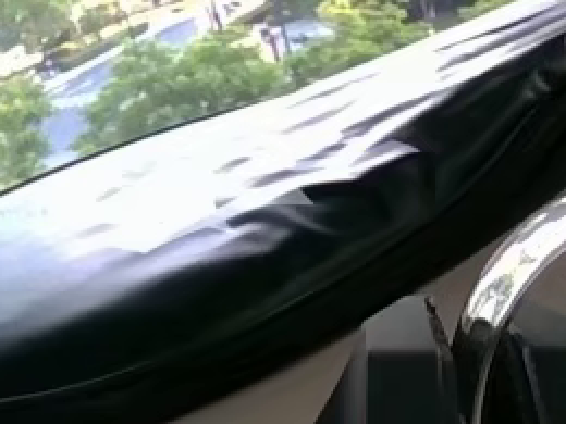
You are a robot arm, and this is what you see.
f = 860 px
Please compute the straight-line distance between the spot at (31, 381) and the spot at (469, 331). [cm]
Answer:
About 29.7 centimetres.
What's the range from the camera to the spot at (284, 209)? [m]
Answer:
Roughly 0.404 metres from the viewpoint.
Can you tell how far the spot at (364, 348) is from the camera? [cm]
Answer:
It's 8.0 centimetres away.
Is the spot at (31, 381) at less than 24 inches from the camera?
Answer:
yes
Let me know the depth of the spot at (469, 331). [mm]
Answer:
Roughly 86 millimetres from the viewpoint.
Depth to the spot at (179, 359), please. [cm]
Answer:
35.0 centimetres from the camera.
